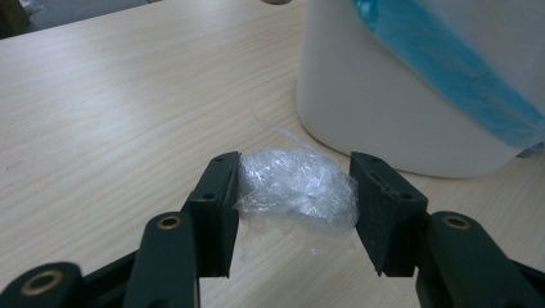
depth of the point at (x=536, y=148)
(Unit: mm)
=> ~239 millimetres.
For this image, determine the depth of the point at (x=409, y=27). (Unit: mm)
=> ~130 millimetres.
Give me the depth of the point at (x=508, y=221). (Unit: mm)
=> ~198 millimetres.
Guess how far the point at (x=445, y=235) is from the lens. (Unit: mm)
=> ~62 millimetres.
depth check: the point at (x=527, y=112) vs the point at (x=450, y=196), which is farther
=> The point at (x=450, y=196).
